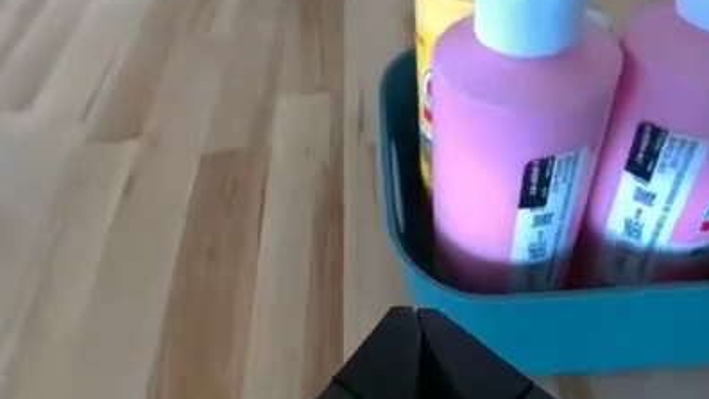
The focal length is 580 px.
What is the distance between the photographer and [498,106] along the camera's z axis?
144 millimetres

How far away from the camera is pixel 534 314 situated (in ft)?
0.593

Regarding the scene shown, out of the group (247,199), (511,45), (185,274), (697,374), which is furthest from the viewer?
(247,199)

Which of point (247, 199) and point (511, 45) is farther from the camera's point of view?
point (247, 199)

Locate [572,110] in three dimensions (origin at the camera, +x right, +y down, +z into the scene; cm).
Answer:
(5.4, -2.2, 14.4)

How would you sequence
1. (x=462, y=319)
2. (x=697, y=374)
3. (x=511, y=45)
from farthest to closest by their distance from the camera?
1. (x=697, y=374)
2. (x=462, y=319)
3. (x=511, y=45)

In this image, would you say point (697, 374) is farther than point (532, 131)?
Yes

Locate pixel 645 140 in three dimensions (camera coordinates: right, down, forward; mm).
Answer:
(81, -16, 162)

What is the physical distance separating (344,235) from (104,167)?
0.165m

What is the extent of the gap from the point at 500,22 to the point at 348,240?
0.573ft

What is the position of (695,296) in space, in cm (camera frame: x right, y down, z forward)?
(10.4, 2.9, 17.2)

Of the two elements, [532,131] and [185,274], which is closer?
[532,131]

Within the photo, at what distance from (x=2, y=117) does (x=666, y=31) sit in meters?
0.418

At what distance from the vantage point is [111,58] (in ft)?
1.480

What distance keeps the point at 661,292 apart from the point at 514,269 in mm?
44

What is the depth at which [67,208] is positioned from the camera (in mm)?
339

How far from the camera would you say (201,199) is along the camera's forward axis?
0.331 meters

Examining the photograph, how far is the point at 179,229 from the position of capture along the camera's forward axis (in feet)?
1.038

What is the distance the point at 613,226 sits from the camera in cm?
18.7

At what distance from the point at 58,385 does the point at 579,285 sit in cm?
22.8

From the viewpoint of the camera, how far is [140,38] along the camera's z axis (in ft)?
1.528

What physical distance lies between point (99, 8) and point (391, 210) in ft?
1.383

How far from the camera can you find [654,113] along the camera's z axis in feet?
0.513
